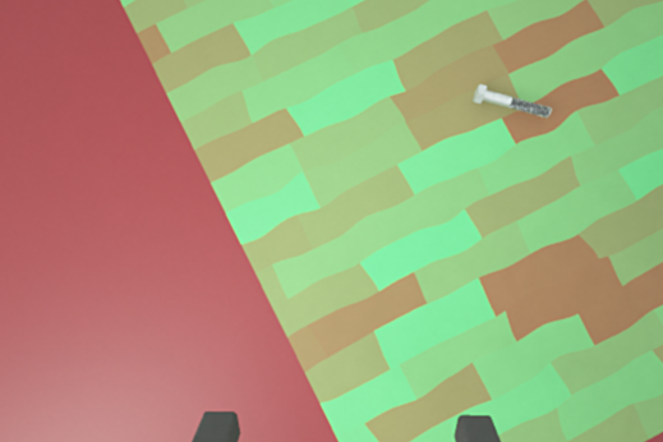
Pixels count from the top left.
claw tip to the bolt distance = 16.5 cm
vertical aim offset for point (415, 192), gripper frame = 3.9 cm up
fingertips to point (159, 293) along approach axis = 7.7 cm
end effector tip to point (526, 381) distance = 10.8 cm
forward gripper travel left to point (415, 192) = 10.6 cm
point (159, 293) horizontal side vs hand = Left
